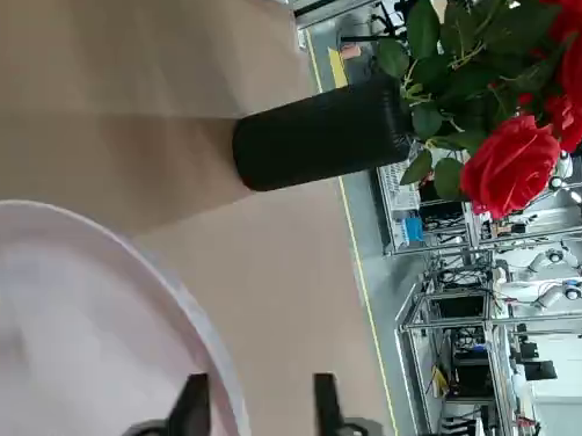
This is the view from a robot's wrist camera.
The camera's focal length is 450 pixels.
[request] For the black vase at pixel (x=354, y=128), the stationary target, which direction must the pale plate at pixel (x=86, y=350) be moved horizontally in the image? Answer in JSON.
[reply] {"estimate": "right"}
[request] Along the gripper's pointing axis, does a displacement of 800 mm leave the fingertips short of the plane level with the black vase at pixel (x=354, y=128)? Answer in JSON.
[reply] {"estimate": false}
[request] Regarding the picture, is the black vase at pixel (x=354, y=128) down or up from the pale plate at pixel (x=86, y=350)? Answer in JSON.
[reply] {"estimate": "up"}
